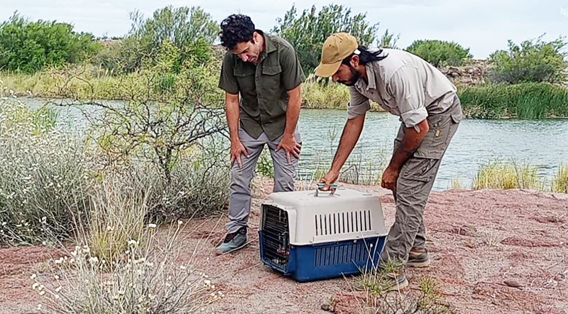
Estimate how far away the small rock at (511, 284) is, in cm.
427.0
